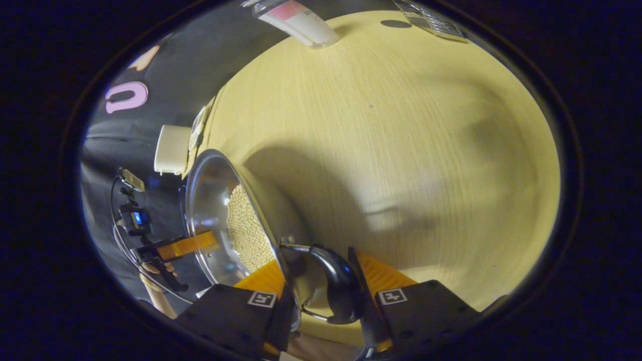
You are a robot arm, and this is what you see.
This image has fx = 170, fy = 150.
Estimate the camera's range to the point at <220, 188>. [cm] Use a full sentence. Looking through the camera, the point at <220, 188> is about 23.6cm away.
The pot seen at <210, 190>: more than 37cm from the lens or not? no
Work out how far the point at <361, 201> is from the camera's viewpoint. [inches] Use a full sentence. Seen from the camera, the point at <361, 201> lies at a depth of 5.7in.
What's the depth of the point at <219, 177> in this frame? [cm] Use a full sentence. The z-distance from the camera to the point at <219, 177> is 22.0cm.
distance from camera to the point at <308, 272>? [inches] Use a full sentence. The distance from the camera to the point at <308, 272> is 4.6in.
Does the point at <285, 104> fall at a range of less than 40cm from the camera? yes
